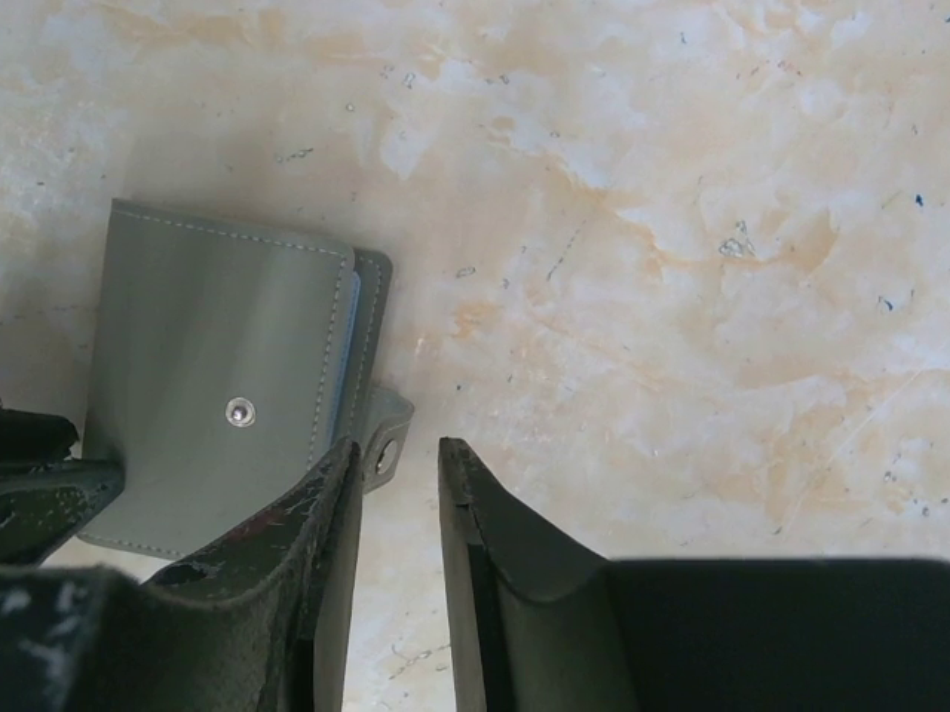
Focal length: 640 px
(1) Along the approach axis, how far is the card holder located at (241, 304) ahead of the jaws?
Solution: roughly 1.8 in
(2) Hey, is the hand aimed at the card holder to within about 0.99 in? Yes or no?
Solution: no
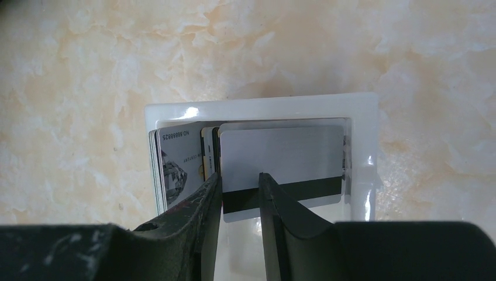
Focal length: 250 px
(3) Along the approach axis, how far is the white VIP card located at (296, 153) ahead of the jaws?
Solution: roughly 0.7 in
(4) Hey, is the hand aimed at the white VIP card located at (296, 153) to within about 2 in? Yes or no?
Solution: yes
